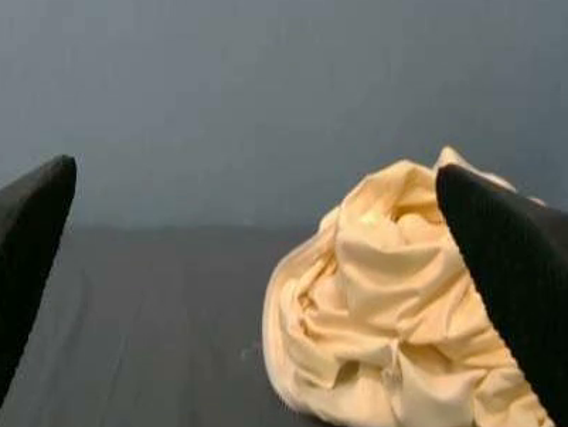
Estimate the camera's range to point (60, 2). Give it in centimeters.
Answer:
About 62.1 cm
If you measured straight from point (421, 231) to point (442, 108) with a ruler, what would you get? Give it in centimeters.
Answer:
About 35.2 cm
I need to know which is nearer the camera, point (121, 263) or point (292, 163).
Answer:
Point (121, 263)
